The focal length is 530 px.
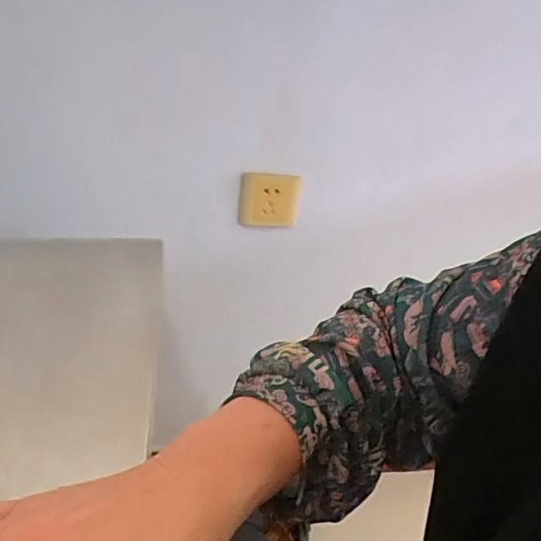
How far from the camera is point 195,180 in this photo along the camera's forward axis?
31.38 inches

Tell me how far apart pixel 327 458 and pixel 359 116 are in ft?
1.67

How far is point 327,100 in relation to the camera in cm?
65.9

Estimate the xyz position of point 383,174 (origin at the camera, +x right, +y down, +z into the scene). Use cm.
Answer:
(17.5, -14.8, 81.9)

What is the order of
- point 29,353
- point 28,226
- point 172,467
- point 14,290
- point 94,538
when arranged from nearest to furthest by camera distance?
point 94,538 < point 172,467 < point 29,353 < point 14,290 < point 28,226

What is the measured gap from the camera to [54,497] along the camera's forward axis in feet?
0.82

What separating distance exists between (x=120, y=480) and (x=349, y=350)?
0.507 feet

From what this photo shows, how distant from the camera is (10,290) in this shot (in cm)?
43.9

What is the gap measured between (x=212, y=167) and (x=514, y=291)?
0.56m

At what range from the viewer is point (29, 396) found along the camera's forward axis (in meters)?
0.35

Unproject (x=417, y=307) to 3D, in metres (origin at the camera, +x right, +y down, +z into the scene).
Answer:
(0.095, 0.024, 0.341)

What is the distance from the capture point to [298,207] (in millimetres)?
819

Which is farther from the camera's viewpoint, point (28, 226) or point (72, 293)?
point (28, 226)

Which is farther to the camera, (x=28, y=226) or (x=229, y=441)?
(x=28, y=226)

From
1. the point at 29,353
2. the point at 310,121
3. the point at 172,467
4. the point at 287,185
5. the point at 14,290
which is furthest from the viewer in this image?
the point at 287,185

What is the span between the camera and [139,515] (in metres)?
0.23

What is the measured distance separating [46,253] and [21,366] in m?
0.14

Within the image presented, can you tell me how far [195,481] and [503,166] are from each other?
0.79 metres

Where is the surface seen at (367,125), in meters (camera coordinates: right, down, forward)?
(0.134, -0.201, 0.730)

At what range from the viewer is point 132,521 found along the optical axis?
0.23 m

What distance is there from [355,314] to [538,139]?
0.67 metres

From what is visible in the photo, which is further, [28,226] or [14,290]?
[28,226]

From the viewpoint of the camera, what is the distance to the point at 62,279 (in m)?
0.45
